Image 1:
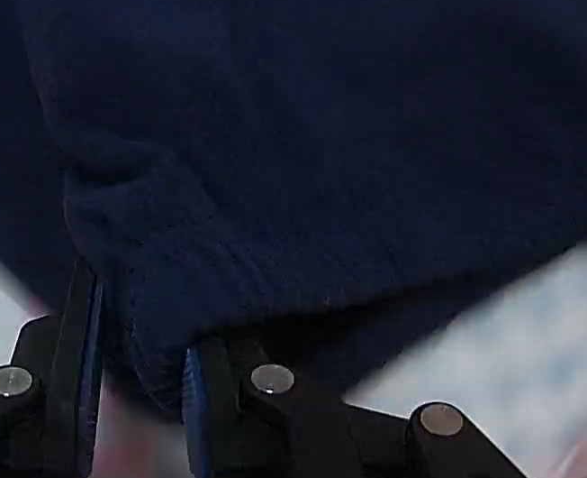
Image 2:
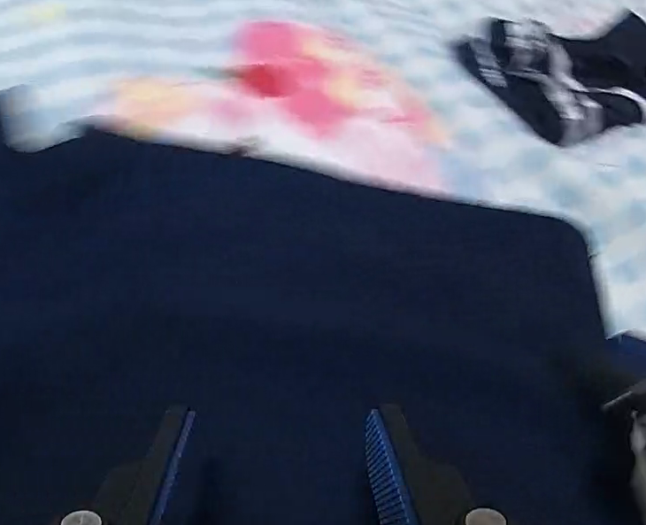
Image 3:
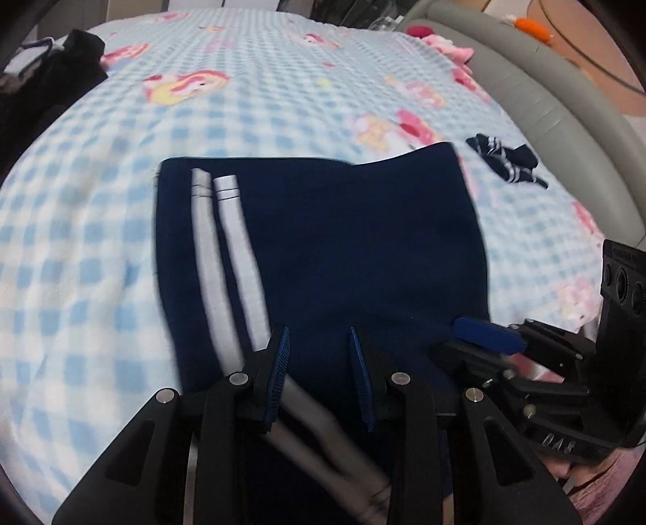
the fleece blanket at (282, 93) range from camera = 242 mm
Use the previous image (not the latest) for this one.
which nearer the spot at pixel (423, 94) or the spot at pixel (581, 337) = The spot at pixel (581, 337)
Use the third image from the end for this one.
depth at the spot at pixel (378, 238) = 162 mm
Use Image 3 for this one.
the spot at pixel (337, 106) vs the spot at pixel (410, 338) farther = The spot at pixel (337, 106)
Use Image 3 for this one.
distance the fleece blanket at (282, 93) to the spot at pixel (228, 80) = 68 mm
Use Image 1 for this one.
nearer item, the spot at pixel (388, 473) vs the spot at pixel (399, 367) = The spot at pixel (388, 473)
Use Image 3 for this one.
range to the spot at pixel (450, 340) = 120 mm
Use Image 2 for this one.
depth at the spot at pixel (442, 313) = 207 mm
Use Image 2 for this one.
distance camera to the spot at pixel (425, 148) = 295 mm
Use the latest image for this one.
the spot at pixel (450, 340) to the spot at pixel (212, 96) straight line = 273 mm
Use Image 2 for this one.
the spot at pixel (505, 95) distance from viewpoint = 348 mm
